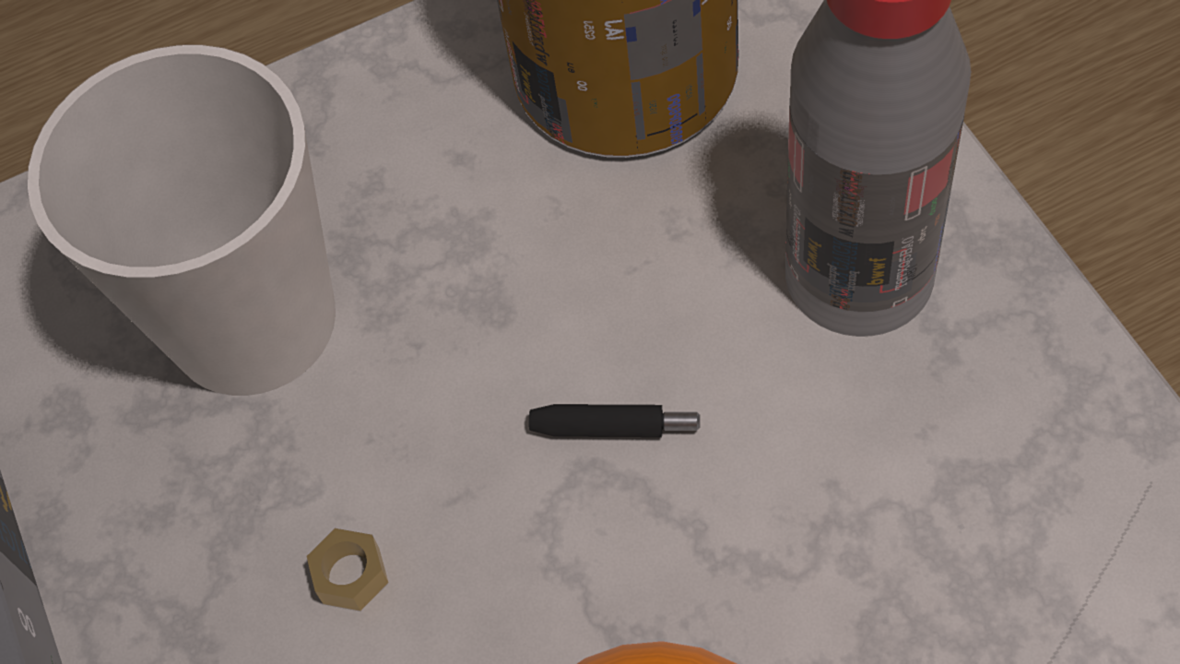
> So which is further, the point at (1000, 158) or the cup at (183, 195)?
point at (1000, 158)
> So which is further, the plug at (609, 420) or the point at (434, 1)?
point at (434, 1)
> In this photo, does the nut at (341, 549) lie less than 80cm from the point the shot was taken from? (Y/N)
Y
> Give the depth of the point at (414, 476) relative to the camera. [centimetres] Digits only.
49.4
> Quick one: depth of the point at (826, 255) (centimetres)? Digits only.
47.1
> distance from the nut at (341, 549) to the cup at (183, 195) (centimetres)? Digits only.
11.8
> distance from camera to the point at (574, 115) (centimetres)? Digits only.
52.3
